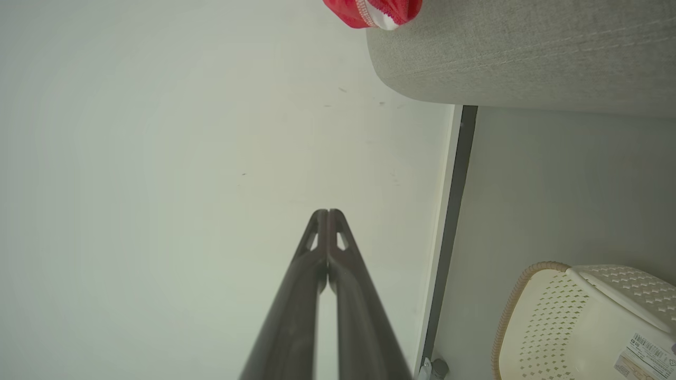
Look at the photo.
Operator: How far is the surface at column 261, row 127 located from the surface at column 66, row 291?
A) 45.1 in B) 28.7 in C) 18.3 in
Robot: B
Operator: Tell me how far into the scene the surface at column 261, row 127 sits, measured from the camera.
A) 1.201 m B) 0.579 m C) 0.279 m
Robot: B
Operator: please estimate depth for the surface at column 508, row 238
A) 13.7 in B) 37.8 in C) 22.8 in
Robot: C
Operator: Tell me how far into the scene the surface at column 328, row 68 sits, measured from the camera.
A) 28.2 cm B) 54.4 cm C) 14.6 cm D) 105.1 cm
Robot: B
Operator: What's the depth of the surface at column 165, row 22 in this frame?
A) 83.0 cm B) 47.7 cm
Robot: B
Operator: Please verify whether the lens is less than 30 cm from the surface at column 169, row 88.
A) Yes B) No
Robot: B
